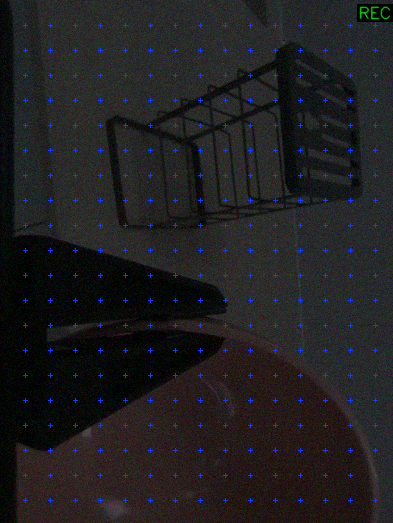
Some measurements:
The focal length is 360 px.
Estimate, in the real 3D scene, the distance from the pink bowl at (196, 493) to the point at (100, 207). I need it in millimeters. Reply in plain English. Close to 297 mm.
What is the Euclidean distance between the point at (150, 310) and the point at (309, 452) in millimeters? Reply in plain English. Roughly 91 mm in a straight line.
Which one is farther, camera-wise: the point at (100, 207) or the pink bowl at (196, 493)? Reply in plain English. That's the point at (100, 207).
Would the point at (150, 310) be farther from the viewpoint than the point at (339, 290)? no
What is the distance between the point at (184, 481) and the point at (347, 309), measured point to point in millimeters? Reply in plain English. About 697 mm apart.
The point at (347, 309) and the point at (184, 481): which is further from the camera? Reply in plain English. Looks like the point at (347, 309).
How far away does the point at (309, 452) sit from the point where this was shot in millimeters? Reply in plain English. That's 131 mm.
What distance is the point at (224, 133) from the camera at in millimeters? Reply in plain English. Estimated at 595 mm.
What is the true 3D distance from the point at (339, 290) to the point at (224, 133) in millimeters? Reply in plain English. About 419 mm.
